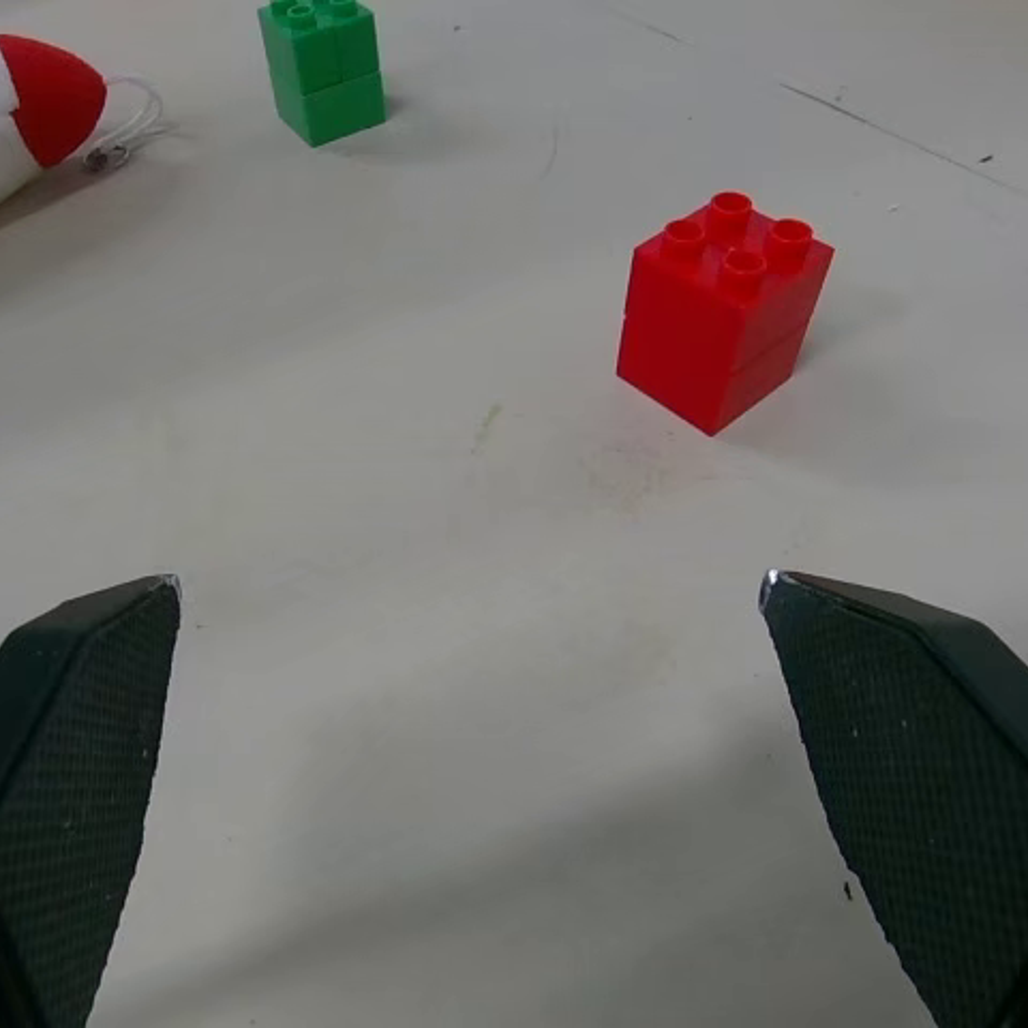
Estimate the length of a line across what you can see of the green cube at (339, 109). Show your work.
Actual span ≈ 3.7 cm
Opposite edges: (278, 112), (383, 107)
Span in pixels = √((383 − 278)² + (112 − 107)²) = 105 px
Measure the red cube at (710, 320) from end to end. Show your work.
Actual span ≈ 4.6 cm
Opposite edges: (678, 414), (751, 203)
Span in pixels = √((751 − 678)² + (414 − 203)²) = 223 px
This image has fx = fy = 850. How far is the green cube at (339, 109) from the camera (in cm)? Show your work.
Depth = focal length × actual span ÷ span in pixels = 850 × 3.7 ÷ 105 = 30.0 cm
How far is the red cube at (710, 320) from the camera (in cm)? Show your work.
Depth = focal length × actual span ÷ span in pixels = 850 × 4.6 ÷ 223 = 17.5 cm
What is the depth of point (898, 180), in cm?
23.8
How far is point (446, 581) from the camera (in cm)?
16.9
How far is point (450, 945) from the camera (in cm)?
12.0
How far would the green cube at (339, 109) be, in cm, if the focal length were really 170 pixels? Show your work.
Depth = focal length × actual span ÷ span in pixels = 170 × 3.7 ÷ 105 = 6.0 cm
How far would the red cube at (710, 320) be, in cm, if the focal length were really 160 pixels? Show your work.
Depth = focal length × actual span ÷ span in pixels = 160 × 4.6 ÷ 223 = 3.3 cm
